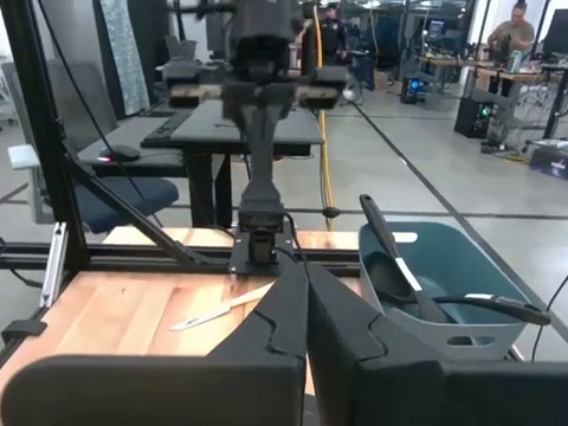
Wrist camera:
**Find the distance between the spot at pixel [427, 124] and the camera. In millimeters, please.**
I'd say 5630 mm.

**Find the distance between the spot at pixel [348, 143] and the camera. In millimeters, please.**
I'd say 4725 mm.

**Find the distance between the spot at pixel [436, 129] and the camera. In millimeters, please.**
I'd say 5427 mm.

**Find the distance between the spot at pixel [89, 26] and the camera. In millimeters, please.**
I'd say 4554 mm.

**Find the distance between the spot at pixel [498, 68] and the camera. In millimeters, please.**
I'd say 4734 mm.

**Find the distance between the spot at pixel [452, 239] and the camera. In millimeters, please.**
I'd say 692 mm.

